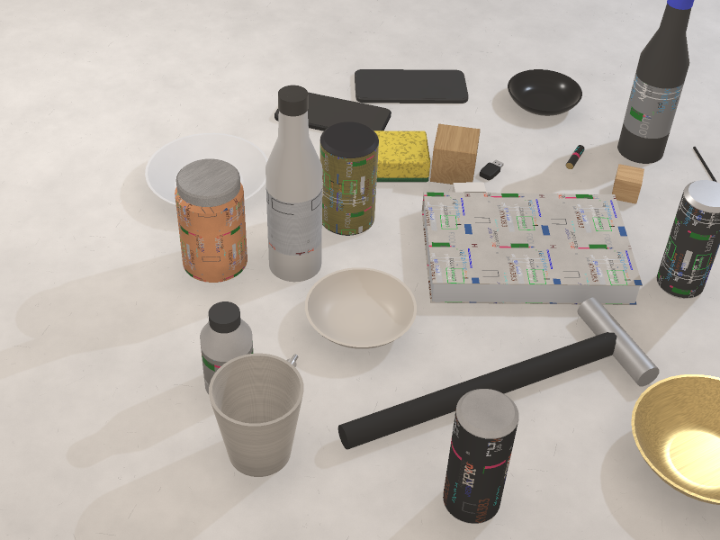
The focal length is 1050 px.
In this image, the depth of the hammer at pixel 512,377 is roughly 1.05 m.
The distance of the cup at pixel 254,402 from the bowl at pixel 544,92 is about 0.69 m.
The depth of the bowl at pixel 544,92 exceeds that of the point at 458,250 by 0.29 m.
The distance between the lens and the point at 641,416 is 1.01 m.
The z-distance from the camera to the point at 320,100 is 1.42 m.
The point at 535,34 is more remote from the camera than the USB stick at pixel 490,170 by 0.26 m.
The estimated depth of the cup at pixel 254,402 from the camera is 1.00 m.
